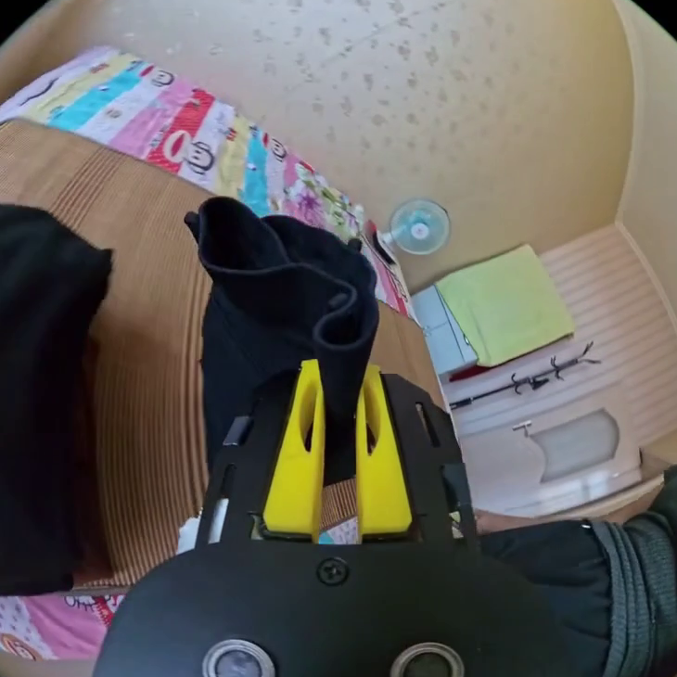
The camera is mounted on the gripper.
- Need the closer of the green cloth at (x=504, y=302) and the surface at (x=197, y=269) to the camera. Tell me briefly.
- The surface at (x=197, y=269) is closer.
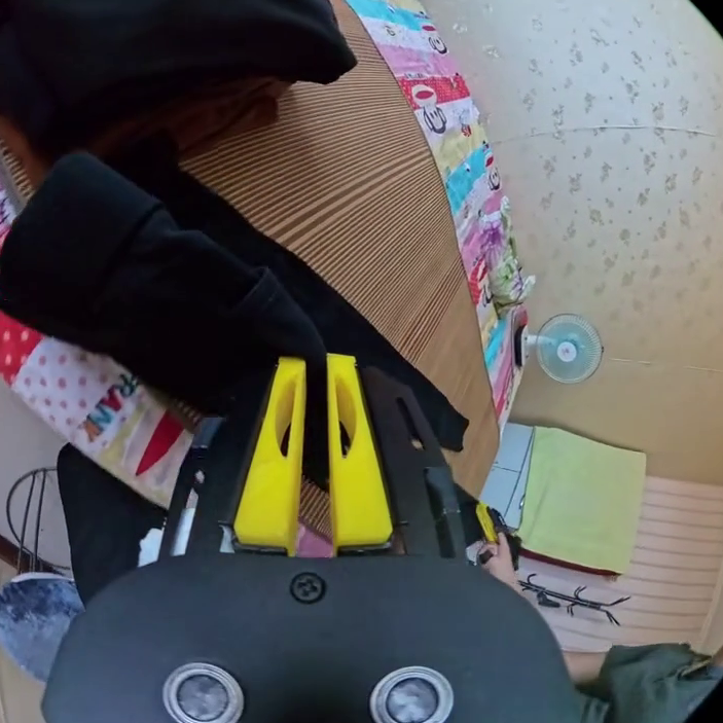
- Need the closer of the surface at (x=552, y=532) and the surface at (x=167, y=428) to the camera. Tell me briefly.
- The surface at (x=167, y=428) is closer.
